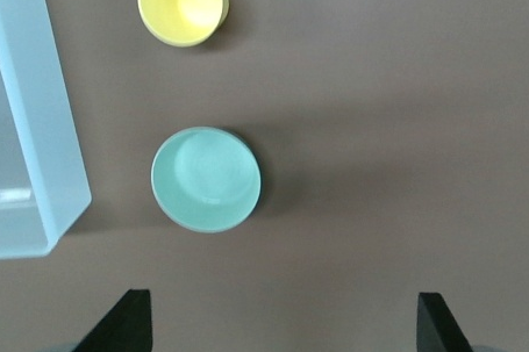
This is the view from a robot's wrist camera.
In image terms, the vertical direction the mint-green bowl at (207, 181) must move to reach the yellow cup is up.
Increasing the gripper's distance from the mint-green bowl at (207, 181) requires a lateral move to the right.
The correct sideways move for the gripper to line up with the yellow cup is to the left.
